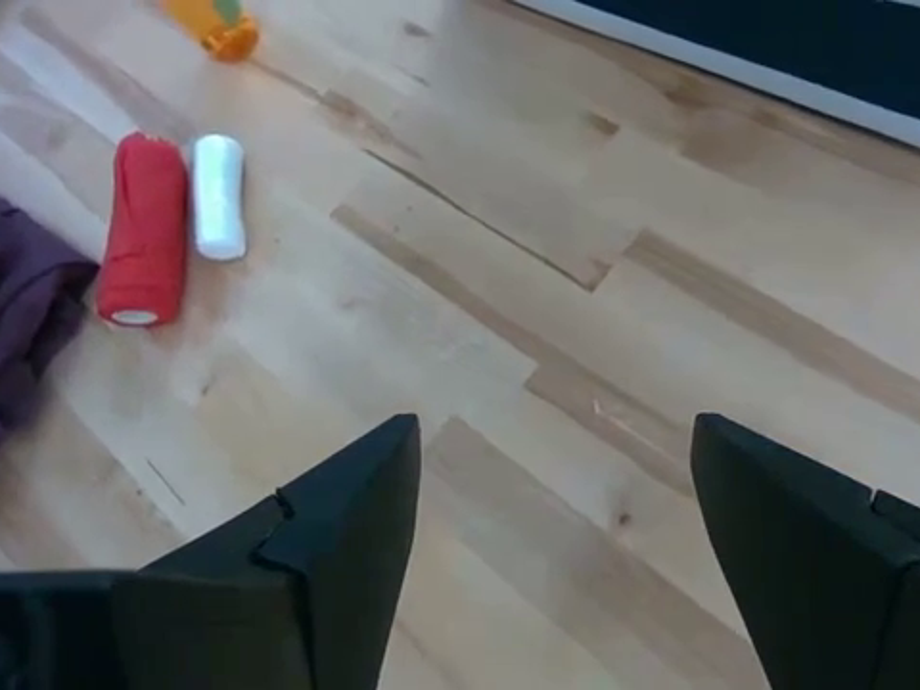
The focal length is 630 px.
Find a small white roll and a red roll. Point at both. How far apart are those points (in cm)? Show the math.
Small white roll: pixel (217, 196), depth ≈ 34.9 cm
Red roll: pixel (140, 253), depth ≈ 33.6 cm
Gap across the image ≈ 4.9 cm
Depth gap = 34.9 - 33.6 = 1.3 cm
Distance = sqrt(gap across the image^2 + depth gap^2) = sqrt(4.9^2 + 1.3^2) = 5.1 cm
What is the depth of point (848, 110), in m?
0.298
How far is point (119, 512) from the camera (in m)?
0.329
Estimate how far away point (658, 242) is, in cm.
31.0
